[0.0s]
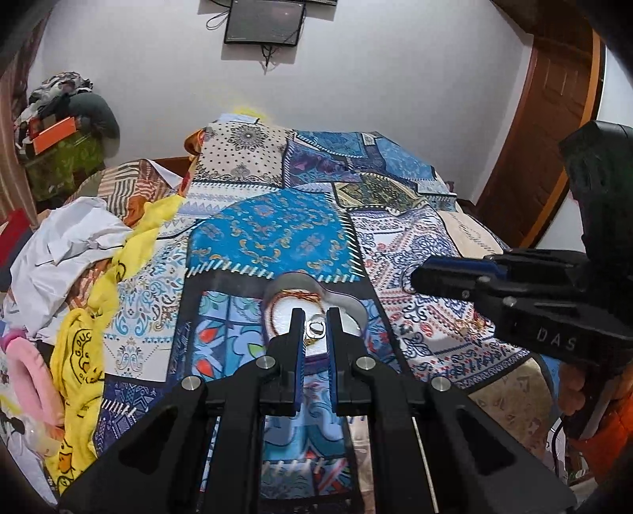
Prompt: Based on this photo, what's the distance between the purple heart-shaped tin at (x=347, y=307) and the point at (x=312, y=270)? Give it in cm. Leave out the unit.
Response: 8.1

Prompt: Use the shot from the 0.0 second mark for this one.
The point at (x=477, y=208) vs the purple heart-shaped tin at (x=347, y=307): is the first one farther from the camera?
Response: Yes

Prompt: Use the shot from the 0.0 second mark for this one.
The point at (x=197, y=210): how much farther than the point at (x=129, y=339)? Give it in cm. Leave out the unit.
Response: 25.9

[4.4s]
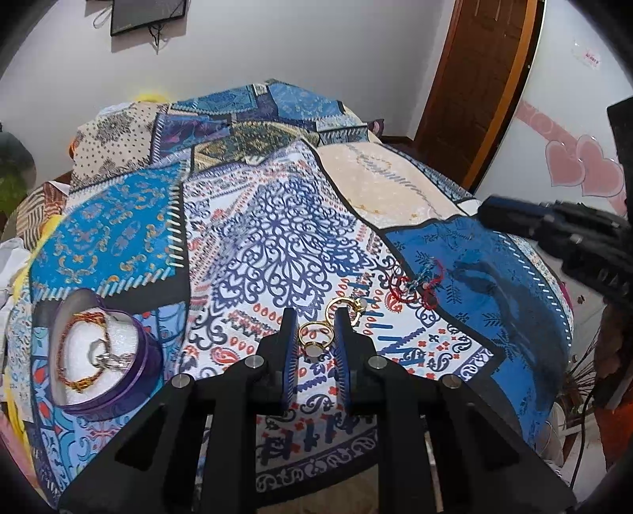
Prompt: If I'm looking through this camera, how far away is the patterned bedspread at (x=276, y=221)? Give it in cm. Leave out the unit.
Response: 17.5

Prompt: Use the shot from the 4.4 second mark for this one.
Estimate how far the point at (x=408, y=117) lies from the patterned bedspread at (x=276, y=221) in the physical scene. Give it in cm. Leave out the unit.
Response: 223.5

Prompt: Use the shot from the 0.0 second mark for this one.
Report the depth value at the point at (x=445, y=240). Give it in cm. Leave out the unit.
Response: 32.0

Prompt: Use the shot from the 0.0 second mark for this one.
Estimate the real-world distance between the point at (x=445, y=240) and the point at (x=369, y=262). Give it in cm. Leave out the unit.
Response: 12.0

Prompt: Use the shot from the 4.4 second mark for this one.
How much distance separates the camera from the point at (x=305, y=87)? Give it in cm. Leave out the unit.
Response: 129.0

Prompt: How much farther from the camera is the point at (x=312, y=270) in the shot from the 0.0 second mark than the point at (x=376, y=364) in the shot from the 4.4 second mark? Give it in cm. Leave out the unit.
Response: 22.1

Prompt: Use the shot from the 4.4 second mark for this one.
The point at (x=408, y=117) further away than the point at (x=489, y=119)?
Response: Yes

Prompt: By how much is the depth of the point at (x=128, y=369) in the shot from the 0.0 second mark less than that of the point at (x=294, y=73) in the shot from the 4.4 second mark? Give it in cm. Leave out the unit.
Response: 99.4

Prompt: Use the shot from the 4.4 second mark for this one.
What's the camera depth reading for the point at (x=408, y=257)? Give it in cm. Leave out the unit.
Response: 17.6

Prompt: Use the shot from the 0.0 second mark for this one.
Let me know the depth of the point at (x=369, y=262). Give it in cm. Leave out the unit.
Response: 32.6

